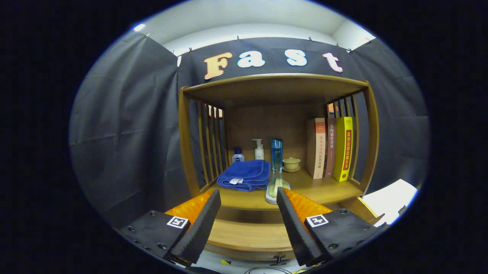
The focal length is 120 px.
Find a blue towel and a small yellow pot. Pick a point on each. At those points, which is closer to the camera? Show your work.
Blue towel: at (251, 170), depth ≈ 45.3 cm
Small yellow pot: at (290, 162), depth ≈ 54.7 cm
Compare the depths: 45.3 < 54.7
Closer: blue towel
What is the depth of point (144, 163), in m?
0.61
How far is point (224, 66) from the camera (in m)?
0.97
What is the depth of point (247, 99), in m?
0.50
